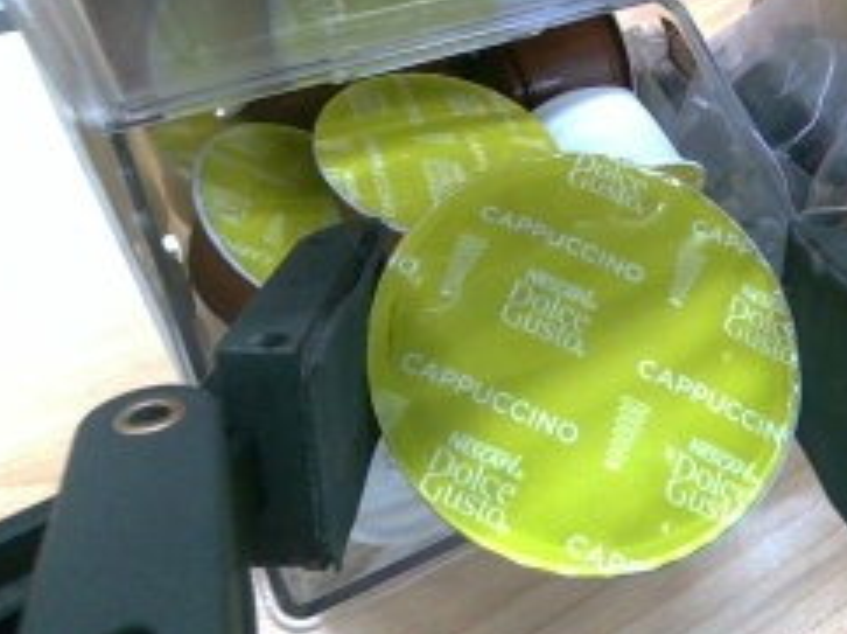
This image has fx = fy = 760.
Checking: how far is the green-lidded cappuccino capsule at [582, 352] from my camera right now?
~8.3 centimetres

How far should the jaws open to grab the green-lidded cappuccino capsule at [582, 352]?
~4.8 centimetres

